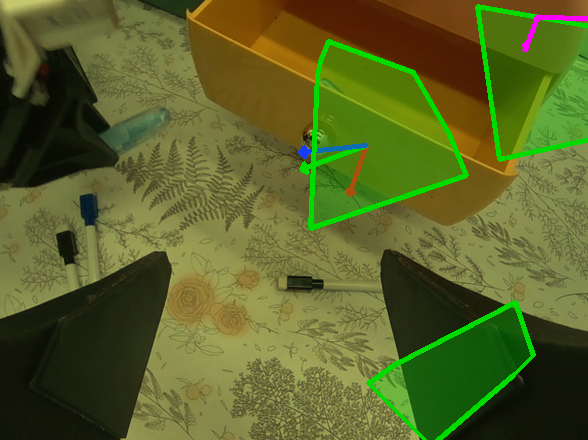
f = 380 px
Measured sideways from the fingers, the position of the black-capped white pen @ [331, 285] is 5.0 centimeters to the right.
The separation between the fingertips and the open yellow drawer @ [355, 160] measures 14.1 centimeters.
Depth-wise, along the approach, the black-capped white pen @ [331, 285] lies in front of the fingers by 9.1 centimeters.
